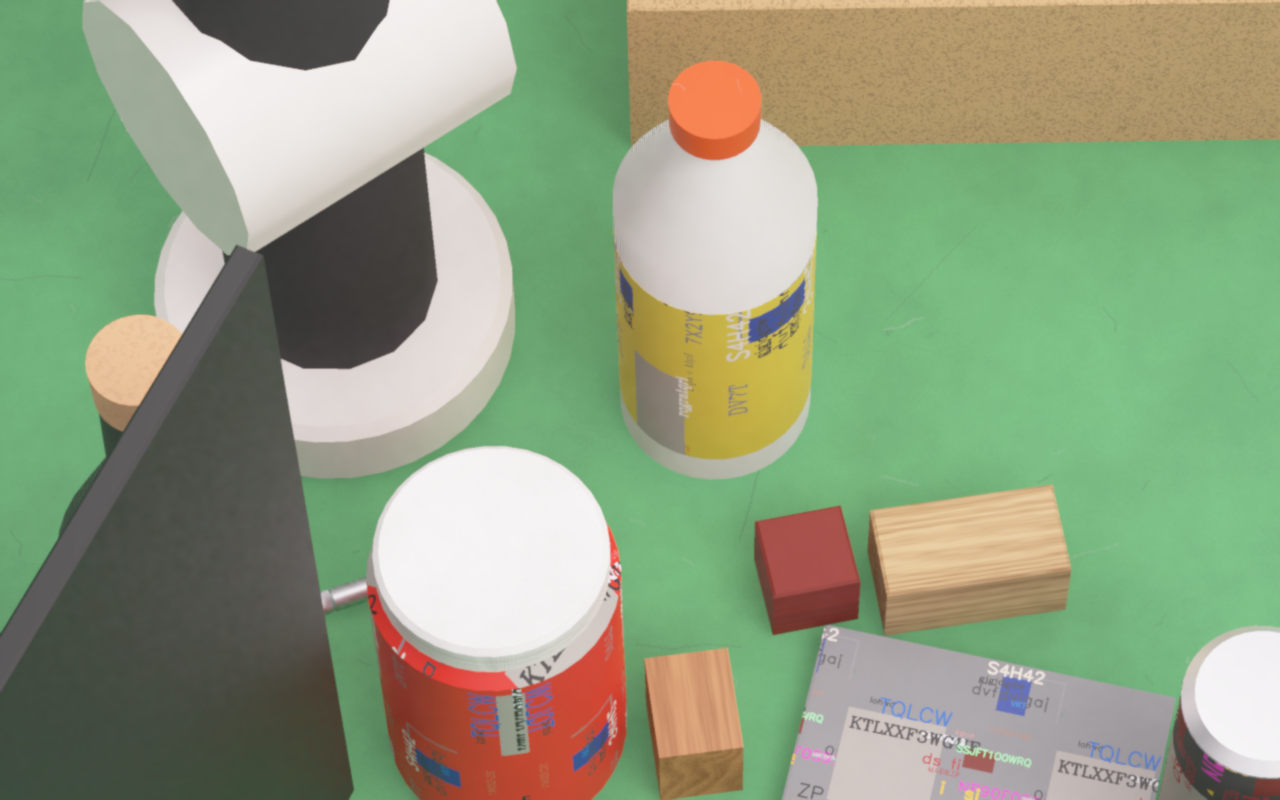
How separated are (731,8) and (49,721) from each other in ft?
1.73

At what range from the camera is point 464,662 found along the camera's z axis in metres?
1.44

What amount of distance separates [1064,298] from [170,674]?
509 mm

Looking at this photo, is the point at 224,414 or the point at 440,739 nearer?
the point at 224,414

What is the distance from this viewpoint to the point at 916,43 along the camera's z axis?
5.320ft

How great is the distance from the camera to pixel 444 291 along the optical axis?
1613mm

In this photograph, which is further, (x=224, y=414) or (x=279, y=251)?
(x=279, y=251)

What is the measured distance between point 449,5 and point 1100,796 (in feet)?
1.15

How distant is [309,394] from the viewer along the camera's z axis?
159.3 centimetres

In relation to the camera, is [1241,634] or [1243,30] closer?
[1241,634]

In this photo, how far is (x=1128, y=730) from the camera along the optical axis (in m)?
1.55

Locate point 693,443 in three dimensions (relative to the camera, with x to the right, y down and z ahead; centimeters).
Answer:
(1.9, 1.5, 159.2)

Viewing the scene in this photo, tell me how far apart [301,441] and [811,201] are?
0.21 m

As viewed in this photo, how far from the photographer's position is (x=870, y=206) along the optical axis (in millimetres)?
1668

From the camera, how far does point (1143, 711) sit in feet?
5.10

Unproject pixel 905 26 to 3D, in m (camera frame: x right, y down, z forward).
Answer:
(0.095, -0.133, 1.612)

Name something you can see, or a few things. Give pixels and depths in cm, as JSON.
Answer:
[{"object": "jar", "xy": [499, 630], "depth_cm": 143.1}, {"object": "bottle", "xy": [715, 280], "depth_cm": 149.4}]

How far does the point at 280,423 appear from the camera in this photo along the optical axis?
124.7cm
